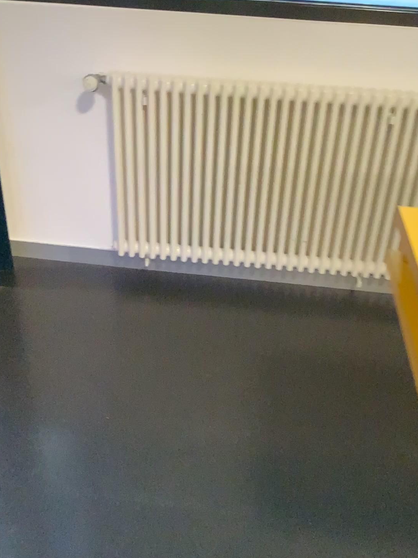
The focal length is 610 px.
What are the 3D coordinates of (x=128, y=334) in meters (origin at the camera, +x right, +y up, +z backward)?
(-0.31, -0.21, -2.35)

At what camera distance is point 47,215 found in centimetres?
277

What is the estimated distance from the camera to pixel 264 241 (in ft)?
8.53

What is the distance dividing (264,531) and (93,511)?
453mm

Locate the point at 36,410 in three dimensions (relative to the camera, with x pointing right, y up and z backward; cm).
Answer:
(-55, -41, -194)

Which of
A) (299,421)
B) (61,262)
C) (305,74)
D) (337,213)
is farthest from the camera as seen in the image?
(61,262)

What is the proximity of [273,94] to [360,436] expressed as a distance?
1262 mm

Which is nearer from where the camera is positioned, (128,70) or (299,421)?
(299,421)

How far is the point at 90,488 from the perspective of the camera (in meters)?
1.67

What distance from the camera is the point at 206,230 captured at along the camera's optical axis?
261 centimetres

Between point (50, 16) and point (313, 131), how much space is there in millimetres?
1073

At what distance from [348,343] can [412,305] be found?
141 centimetres

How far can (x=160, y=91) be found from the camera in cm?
235

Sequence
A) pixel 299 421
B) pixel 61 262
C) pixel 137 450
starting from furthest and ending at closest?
pixel 61 262 > pixel 299 421 > pixel 137 450

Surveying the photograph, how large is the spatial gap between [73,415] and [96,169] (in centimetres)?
112

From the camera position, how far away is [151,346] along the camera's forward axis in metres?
2.29

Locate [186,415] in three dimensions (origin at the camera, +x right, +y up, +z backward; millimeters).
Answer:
(-72, -439, -1958)

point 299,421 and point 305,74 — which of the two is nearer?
point 299,421

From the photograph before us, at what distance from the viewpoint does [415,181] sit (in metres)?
2.37

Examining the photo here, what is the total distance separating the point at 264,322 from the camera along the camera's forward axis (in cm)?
246

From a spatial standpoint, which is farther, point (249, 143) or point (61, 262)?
point (61, 262)

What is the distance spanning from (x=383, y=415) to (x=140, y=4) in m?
1.69

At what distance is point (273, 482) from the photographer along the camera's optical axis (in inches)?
67.8
